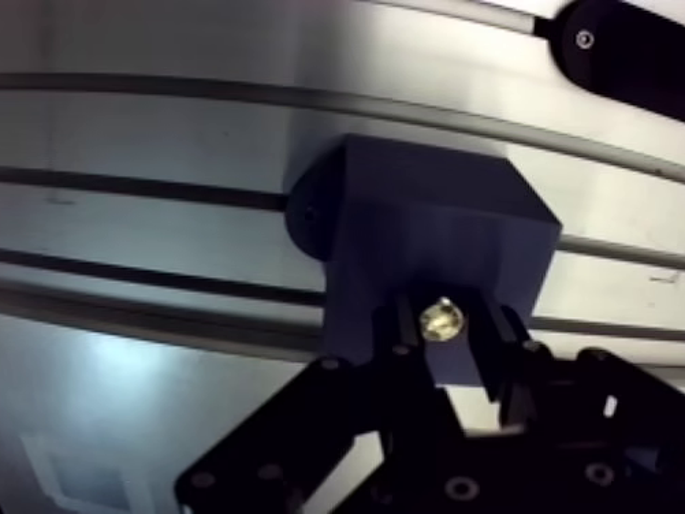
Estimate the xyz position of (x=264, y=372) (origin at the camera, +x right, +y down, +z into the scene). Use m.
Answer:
(-0.041, 0.061, 0.273)

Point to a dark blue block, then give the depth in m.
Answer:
[439,226], 0.170 m

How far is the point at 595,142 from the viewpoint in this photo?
0.23 metres

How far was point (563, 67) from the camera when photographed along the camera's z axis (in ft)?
0.66

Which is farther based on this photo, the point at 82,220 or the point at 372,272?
the point at 82,220

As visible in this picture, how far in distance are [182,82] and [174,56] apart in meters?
0.01

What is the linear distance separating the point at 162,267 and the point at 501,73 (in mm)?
186

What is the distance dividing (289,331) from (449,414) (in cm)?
18.1

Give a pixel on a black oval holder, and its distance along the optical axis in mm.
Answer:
[650, 63], 190 mm

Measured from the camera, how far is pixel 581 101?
213 millimetres

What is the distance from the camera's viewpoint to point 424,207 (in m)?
0.17

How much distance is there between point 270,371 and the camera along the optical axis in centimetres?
27.2

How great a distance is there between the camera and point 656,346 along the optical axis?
283 millimetres

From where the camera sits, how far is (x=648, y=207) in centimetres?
23.7

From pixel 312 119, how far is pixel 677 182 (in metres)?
0.19

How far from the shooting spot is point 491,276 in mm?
179

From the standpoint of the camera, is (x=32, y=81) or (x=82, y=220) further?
(x=82, y=220)

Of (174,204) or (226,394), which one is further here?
(226,394)

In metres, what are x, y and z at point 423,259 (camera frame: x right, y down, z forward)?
(0.027, 0.001, 0.176)

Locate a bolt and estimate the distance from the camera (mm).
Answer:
[440,320], 175 mm
